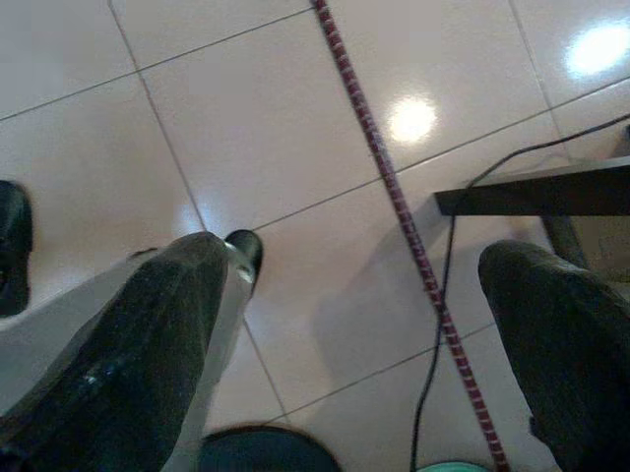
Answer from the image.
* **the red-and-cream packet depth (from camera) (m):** not found
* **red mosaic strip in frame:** yes
